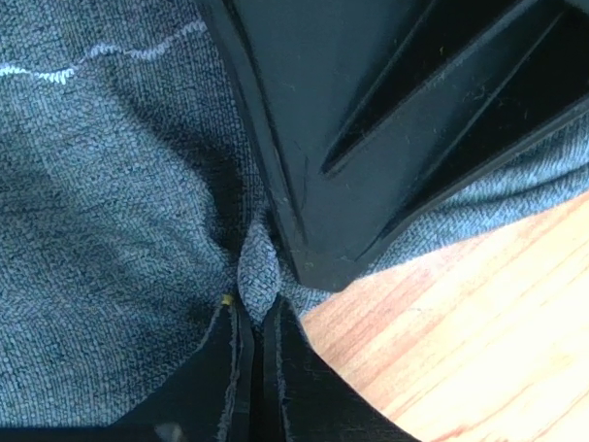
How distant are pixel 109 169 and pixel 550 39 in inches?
3.70

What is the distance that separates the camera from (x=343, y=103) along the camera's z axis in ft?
0.328

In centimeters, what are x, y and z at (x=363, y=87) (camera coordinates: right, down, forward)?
(1.1, -2.1, 9.9)

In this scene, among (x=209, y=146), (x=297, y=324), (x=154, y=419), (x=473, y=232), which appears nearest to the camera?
(x=154, y=419)

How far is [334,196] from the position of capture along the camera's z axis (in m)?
0.113

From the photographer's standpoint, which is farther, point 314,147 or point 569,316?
point 569,316

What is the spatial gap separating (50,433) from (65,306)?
0.115m

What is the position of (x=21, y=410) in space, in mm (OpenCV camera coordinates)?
(-62, 43, 138)

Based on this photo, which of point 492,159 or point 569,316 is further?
point 569,316

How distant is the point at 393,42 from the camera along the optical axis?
94 mm

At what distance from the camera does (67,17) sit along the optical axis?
0.458ft

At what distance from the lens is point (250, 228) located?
0.141 metres

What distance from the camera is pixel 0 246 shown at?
0.135 meters

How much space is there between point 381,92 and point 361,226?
3.0cm

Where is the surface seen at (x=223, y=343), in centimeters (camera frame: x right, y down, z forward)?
(-1.3, 2.1, 11.0)

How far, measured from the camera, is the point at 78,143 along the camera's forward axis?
0.141 meters

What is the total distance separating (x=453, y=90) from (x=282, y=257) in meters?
0.053

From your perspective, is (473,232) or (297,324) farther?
(473,232)

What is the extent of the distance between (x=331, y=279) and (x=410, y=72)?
49 mm

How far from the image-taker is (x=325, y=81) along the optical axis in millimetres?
96

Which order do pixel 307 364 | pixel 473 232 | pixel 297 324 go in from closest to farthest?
pixel 307 364 → pixel 297 324 → pixel 473 232

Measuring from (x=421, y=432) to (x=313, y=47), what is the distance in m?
0.123

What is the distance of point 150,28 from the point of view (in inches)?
5.58
